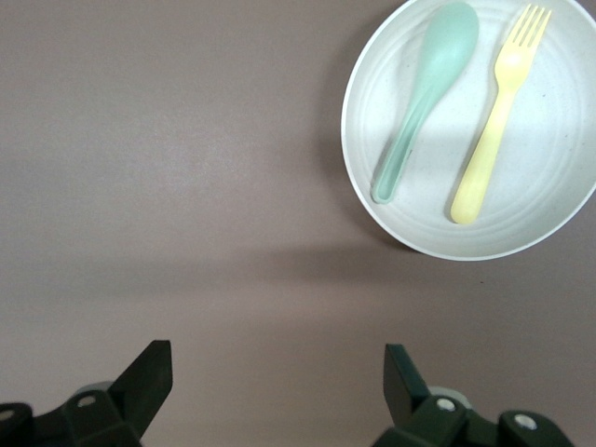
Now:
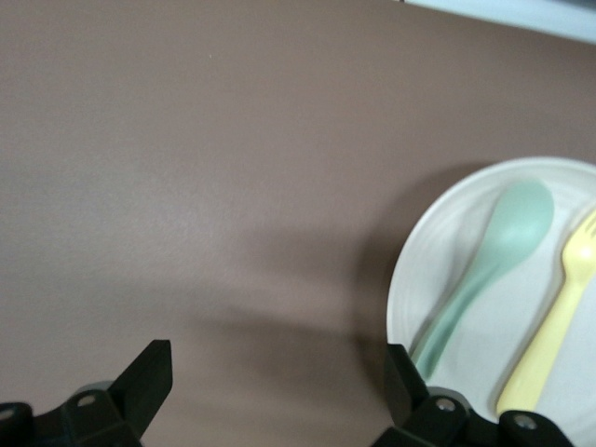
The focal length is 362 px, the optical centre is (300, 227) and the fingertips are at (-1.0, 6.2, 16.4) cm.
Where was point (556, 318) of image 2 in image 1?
[493, 126]
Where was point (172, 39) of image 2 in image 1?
out of view
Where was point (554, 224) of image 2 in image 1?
[482, 41]
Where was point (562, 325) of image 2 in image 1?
[498, 130]
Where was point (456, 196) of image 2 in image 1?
[388, 35]
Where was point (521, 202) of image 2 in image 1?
[445, 26]
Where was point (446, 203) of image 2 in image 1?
[379, 43]
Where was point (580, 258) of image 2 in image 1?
[509, 67]
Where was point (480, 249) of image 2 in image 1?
[417, 80]
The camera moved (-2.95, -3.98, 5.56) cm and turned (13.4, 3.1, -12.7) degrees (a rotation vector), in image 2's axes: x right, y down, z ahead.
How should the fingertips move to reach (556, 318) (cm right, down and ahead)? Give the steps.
In image 1: (493, 126)
Lens distortion: small
Without the rotation = (493, 126) rotated by (-13.4, -3.1, 12.7) degrees = (472, 254)
Shift in x = 472 - 556 = -84 px
Pixels from centre = 472 - 300 = 172 px
Depth = (focal length × move right - pixels from centre × move ahead) / shift = (362 × (-2.95) - 172 × 5.56) / (-84) = (-1067.9 - 956.32) / (-84) = -2024.22 / (-84) = 24.1 cm
Right of the camera ≈ 17.2 cm
Down from the camera ≈ 6.1 cm
From the fingertips = (right, down, depth) - fingertips = (17.2, 6.1, 24.1) - (-1.0, 6.2, 16.4) = (18.2, -0.1, 7.7) cm
Would the fingertips close on that exact spot? no
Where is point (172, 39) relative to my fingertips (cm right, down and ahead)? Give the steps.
In image 1: out of view, so can't triangulate
Depth ≈ 24.5 cm
Right of the camera ≈ -8.8 cm
Down from the camera ≈ -12.9 cm
From the fingertips = (right, down, depth) - fingertips = (-8.8, -12.9, 24.5) - (-1.0, 6.2, 16.4) = (-7.8, -19.1, 8.1) cm
Would the fingertips close on that exact spot? no
